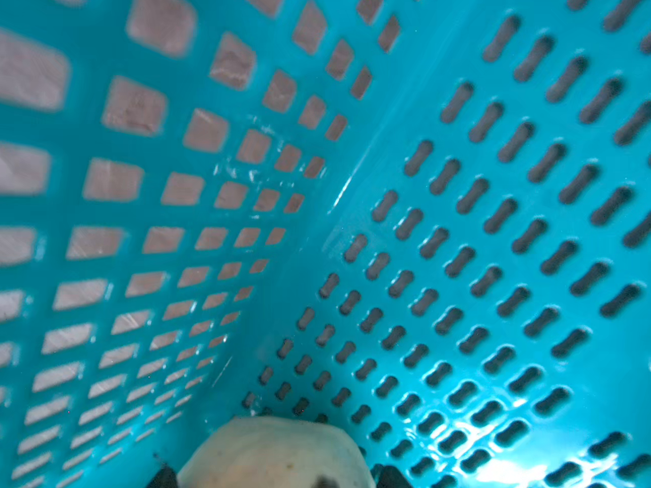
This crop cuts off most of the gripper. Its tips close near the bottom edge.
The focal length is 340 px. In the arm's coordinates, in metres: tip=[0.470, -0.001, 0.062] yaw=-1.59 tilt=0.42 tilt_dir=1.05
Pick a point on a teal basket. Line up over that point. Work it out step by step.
Teal basket: at (414, 219)
Going straight down, the gripper lands at: (281, 486)
Offset right in the picture ≈ 0.029 m
Offset up in the picture ≈ 0.067 m
Picture right, in the arm's axes = (cos(yaw), sin(yaw)) = (cos(-1.59), sin(-1.59)) = (-0.019, -1.000)
Picture up, in the arm's axes = (-sin(yaw), cos(yaw)) = (1.000, -0.019)
Move = offset right × picture right + offset up × picture up = 0.029 × (-0.019, -1.000) + 0.067 × (1.000, -0.019) = (0.066, -0.030) m
Goal = tip + move = (0.470, -0.001) + (0.066, -0.030) = (0.536, -0.031) m
Length of the move = √(0.066² + (-0.030)²) = 0.072 m
Lined up before the move (within 0.02 m)? 0.072 ≥ 0.02, so no
